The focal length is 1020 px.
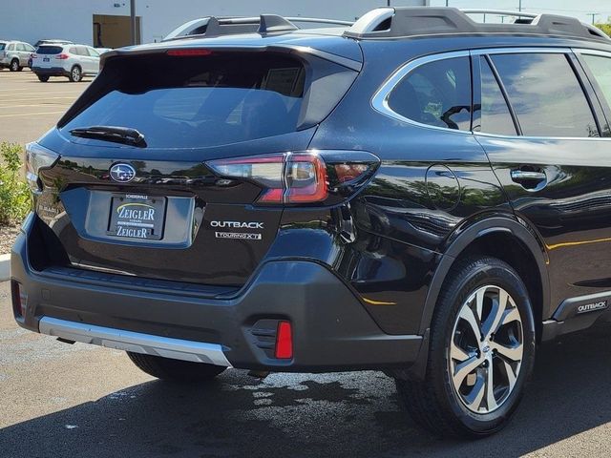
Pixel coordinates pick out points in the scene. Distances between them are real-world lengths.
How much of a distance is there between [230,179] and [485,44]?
1.53 m

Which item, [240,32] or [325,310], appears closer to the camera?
[325,310]

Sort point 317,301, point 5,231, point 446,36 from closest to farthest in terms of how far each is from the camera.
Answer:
point 317,301, point 446,36, point 5,231

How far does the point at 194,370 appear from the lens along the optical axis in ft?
17.2

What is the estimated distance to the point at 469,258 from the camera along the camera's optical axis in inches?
170

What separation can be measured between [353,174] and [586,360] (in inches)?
99.4

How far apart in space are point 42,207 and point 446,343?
183 centimetres

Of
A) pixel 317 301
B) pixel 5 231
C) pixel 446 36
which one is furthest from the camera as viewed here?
pixel 5 231

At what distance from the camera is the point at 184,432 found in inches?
178

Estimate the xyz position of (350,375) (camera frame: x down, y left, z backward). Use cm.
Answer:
(77, -24, -538)

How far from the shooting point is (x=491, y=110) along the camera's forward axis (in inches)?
179

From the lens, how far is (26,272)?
4410 mm

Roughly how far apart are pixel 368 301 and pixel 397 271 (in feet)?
0.55

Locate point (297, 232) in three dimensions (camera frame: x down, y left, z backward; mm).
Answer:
(12, 30, -3750)

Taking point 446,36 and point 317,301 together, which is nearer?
point 317,301

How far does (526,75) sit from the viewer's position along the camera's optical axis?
4.81 metres

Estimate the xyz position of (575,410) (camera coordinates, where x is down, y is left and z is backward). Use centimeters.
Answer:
(86, -127, -482)

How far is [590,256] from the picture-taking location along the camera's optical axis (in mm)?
4859

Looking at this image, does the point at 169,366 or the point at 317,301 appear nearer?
the point at 317,301

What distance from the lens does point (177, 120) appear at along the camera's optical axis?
4.12 m

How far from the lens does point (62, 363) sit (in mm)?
5664

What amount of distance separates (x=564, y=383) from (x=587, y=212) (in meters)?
0.99

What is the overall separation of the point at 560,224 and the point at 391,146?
1.10m
